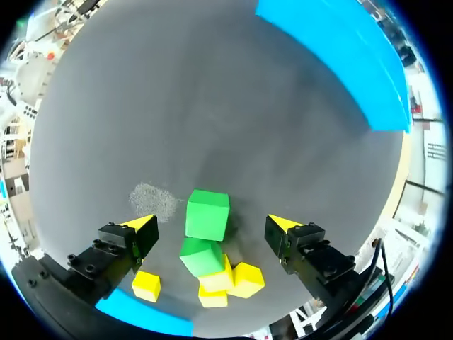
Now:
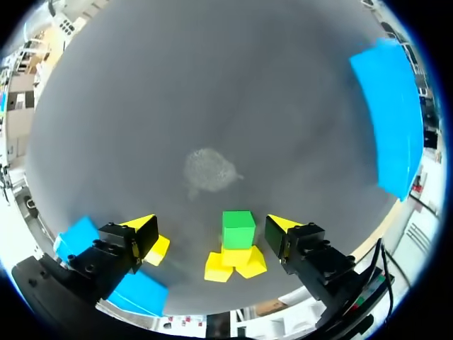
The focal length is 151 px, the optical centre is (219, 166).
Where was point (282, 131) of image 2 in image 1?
[194, 138]
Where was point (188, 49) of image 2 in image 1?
[101, 107]
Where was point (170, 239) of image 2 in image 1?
[159, 275]
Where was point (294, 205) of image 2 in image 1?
[256, 208]
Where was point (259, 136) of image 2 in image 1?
[174, 154]
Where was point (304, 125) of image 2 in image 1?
[217, 117]
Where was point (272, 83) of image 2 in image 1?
[167, 97]
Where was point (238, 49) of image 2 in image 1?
[132, 86]
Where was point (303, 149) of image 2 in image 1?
[229, 143]
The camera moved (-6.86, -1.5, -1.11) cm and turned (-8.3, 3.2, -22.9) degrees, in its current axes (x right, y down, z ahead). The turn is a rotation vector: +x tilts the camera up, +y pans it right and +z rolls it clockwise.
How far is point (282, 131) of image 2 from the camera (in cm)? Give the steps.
In image 1: (194, 138)
Lens distortion: too large to triangulate
Depth by eye ≈ 12.4 cm
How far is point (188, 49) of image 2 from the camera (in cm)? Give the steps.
In image 1: (101, 107)
Lens distortion: too large to triangulate
Depth by eye ≈ 10.9 cm
